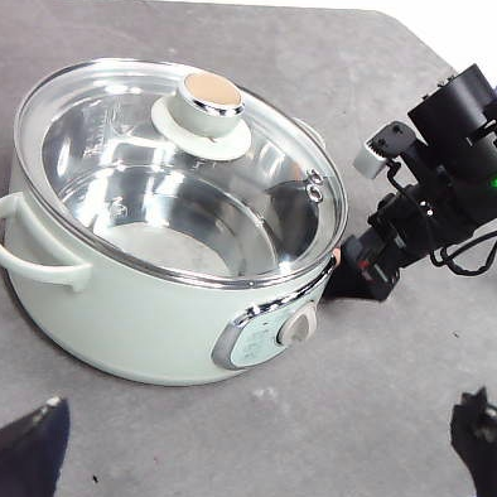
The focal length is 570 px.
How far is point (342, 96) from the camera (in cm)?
86.7
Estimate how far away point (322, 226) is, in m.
0.44
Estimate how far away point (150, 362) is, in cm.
39.8
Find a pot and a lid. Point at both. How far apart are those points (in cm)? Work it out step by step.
Pot: at (167, 312), depth ≈ 35.8 cm
Lid: at (198, 146), depth ≈ 37.2 cm
Gap in the image plane ≈ 10.9 cm
Depth gap = 37.2 − 35.8 = 1.4 cm
Total distance = √(gap in the image plane² + depth gap²) = √(10.9² + 1.4²) = 11.0 cm
